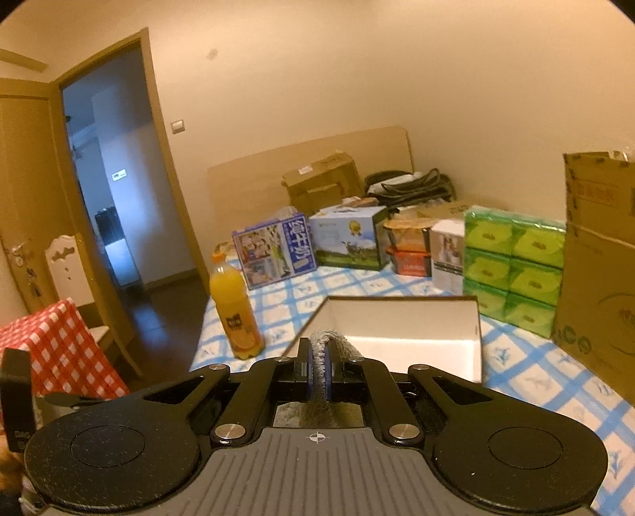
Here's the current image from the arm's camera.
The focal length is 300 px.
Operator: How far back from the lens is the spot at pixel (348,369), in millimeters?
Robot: approximately 106 mm
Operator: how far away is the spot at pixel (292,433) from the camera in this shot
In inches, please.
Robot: approximately 2.4 in
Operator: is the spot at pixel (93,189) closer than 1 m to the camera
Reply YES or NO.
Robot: NO
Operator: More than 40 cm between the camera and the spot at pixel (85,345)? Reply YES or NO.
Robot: YES
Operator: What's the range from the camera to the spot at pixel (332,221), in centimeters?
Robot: approximately 107.1 cm
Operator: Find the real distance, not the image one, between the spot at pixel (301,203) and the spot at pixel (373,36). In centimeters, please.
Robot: approximately 136.5 cm
